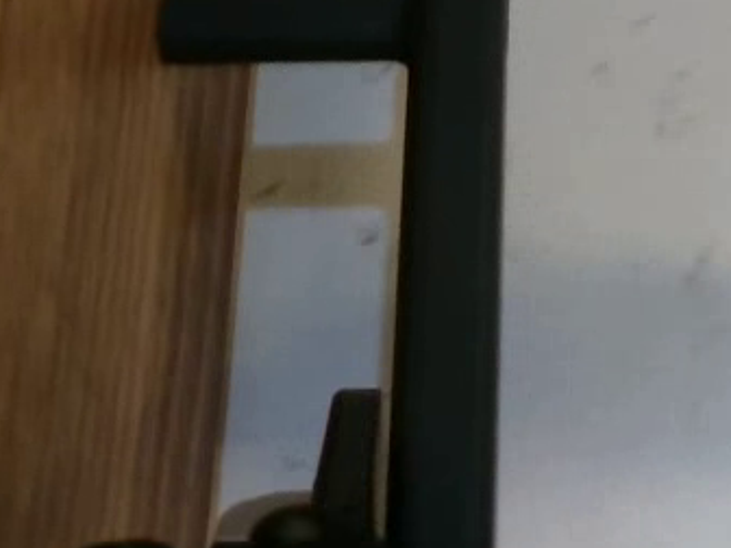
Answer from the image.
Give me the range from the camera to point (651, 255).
25.1cm from the camera.
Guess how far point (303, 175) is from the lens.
Roughly 27.1cm.
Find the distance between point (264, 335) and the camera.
It's about 26.2cm away.
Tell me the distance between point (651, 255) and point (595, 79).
About 3.9cm apart.
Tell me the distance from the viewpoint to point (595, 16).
26.8cm, roughly.
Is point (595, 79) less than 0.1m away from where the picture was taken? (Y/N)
N.
